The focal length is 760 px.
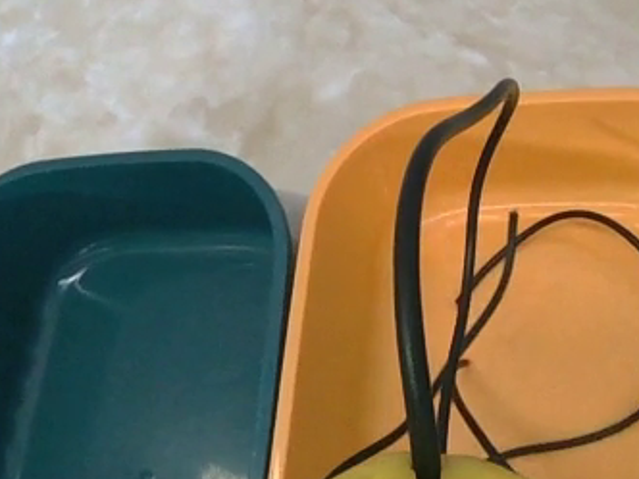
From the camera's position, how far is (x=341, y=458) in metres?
0.286

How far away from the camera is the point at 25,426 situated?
0.363 metres

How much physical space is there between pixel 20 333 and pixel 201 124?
131mm

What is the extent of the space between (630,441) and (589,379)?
2.7 cm

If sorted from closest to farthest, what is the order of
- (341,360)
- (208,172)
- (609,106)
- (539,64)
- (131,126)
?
(609,106) → (341,360) → (208,172) → (539,64) → (131,126)

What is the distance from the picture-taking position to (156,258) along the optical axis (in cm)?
37.2

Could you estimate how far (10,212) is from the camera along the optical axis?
0.349m

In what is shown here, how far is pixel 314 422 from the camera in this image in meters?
0.270

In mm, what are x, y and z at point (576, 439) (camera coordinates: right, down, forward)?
(96, 75, 275)

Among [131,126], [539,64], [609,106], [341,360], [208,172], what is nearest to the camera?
[609,106]

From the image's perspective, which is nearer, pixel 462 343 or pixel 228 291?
pixel 462 343

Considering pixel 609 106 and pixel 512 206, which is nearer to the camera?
pixel 609 106

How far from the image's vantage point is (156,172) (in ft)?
1.058

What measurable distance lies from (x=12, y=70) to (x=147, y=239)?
0.164 meters

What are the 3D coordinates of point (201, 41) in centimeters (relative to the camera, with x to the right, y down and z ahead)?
(-6.3, -10.8, 41.9)

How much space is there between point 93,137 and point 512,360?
254mm

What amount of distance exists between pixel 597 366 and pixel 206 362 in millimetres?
168

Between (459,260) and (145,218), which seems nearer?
(459,260)

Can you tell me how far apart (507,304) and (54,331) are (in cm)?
21.4

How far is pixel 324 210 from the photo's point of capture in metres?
0.280

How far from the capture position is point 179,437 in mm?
337

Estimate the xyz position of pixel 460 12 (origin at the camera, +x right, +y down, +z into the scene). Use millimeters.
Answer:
(71, -113, 368)

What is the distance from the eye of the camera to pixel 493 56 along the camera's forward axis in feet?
1.156
